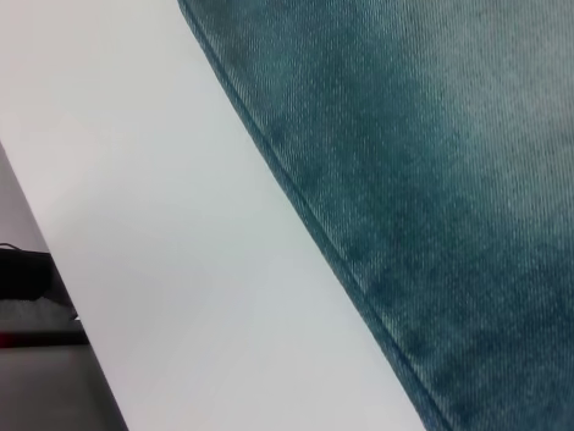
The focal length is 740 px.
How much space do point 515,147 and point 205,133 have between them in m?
0.12

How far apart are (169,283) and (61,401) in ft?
1.27

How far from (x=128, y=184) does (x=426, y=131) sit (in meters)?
0.12

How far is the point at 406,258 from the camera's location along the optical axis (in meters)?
0.23

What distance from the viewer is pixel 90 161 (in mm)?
303

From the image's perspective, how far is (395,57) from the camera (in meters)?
0.24

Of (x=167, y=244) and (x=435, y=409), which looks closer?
(x=435, y=409)

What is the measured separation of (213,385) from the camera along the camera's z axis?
0.26m

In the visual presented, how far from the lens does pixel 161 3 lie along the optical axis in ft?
0.97

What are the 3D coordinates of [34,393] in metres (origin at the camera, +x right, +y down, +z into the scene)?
(-0.197, 0.140, 0.604)

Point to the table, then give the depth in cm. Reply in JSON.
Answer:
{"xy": [177, 204], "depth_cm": 27.9}

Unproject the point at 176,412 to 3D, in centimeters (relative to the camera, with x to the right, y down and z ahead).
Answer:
(-3.9, 7.0, 26.9)

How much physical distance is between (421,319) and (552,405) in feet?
0.14

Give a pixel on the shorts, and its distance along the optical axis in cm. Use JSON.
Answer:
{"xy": [518, 117], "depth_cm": 21.5}

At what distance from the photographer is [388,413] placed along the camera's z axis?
0.754 feet

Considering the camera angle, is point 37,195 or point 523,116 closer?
point 523,116

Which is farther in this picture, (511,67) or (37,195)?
(37,195)

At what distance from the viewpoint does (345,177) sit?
0.24 m

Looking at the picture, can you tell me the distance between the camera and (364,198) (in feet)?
0.77
